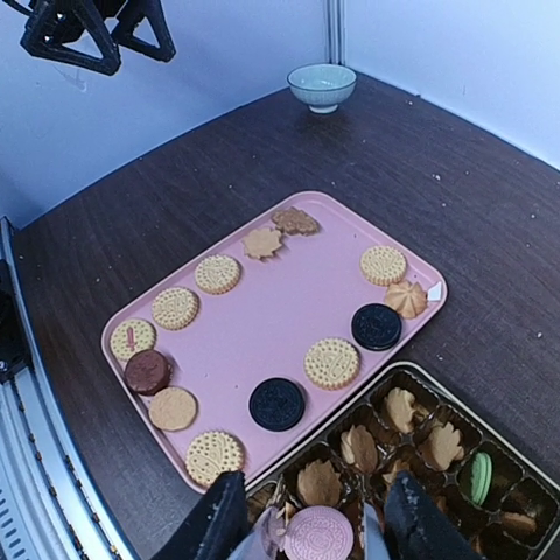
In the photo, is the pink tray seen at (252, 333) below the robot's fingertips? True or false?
False.
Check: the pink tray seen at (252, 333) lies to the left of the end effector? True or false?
True.
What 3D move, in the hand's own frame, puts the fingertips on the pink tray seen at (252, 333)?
5.6 centimeters to the left, then 11.0 centimeters down, then 25.5 centimeters forward.
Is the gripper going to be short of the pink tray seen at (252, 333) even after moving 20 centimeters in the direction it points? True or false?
True.
